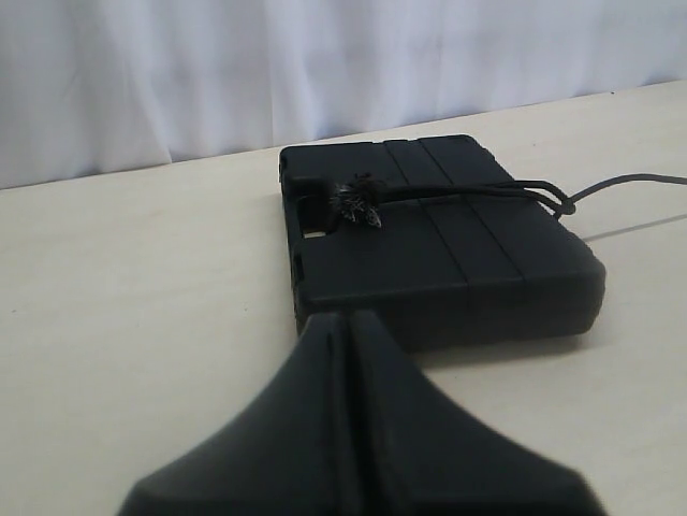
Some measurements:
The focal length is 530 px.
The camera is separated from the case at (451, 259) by 36.6 cm.
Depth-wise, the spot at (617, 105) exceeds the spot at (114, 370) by 43.3 cm.
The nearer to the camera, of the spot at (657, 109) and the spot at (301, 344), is the spot at (301, 344).
